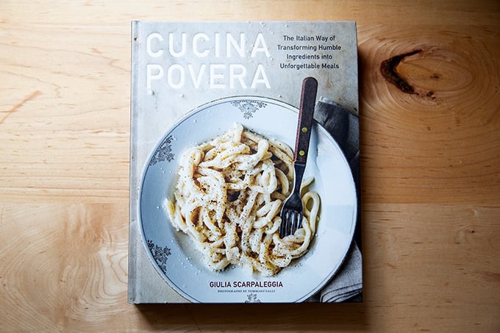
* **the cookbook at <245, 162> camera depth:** 27.1 inches
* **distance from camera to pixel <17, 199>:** 27.7 inches
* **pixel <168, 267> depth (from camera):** 27.2 inches
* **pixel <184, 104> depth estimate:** 27.6 inches
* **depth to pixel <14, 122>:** 27.9 inches
